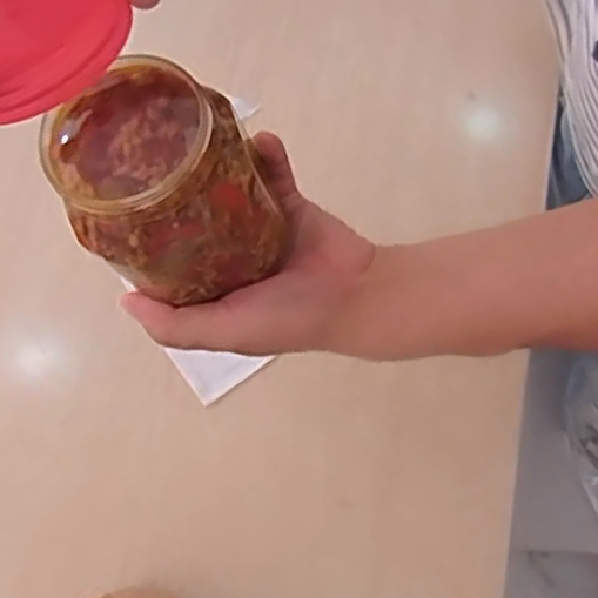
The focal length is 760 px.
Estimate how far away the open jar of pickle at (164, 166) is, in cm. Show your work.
Edges: (119, 58), (231, 292)
True size: about 11.1 cm
Apparent size = sqrt((231 - 119)^2 + (292 - 58)^2) = 259 px
Depth = focal length * true size / apparent size = 760 * 11.1 / 259 = 32.6 cm
